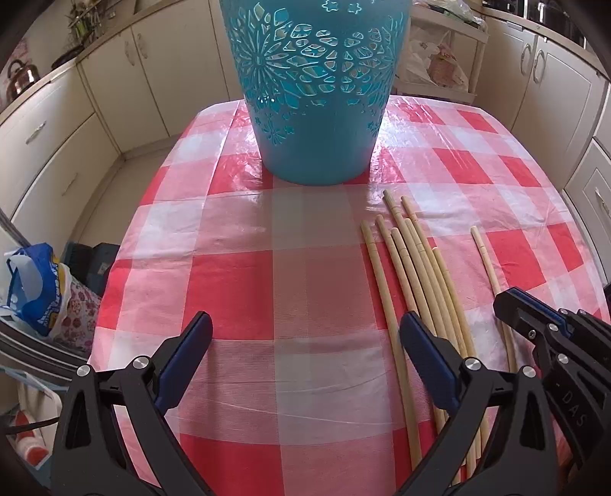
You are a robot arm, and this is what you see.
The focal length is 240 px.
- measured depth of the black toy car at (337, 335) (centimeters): Not in the image.
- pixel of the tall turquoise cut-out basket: (317, 115)
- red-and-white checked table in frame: Yes.
